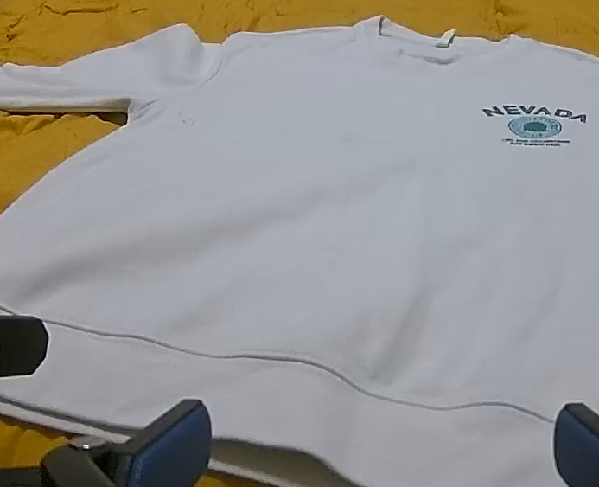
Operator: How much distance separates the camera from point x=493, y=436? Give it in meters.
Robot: About 0.262m.
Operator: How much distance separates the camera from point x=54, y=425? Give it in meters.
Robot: About 0.282m.
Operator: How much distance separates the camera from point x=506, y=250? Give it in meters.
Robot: About 0.364m.
